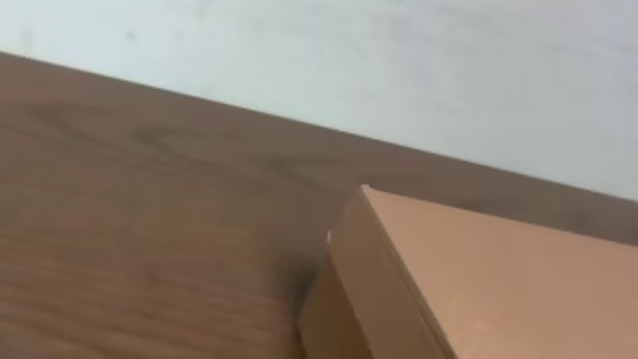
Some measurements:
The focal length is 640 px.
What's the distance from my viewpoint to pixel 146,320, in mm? 337mm
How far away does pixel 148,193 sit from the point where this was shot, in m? 0.445m
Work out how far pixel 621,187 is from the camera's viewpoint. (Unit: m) 0.812m
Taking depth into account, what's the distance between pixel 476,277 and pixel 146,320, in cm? 17.2cm
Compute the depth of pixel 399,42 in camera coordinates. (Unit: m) 0.652m
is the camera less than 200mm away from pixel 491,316 no
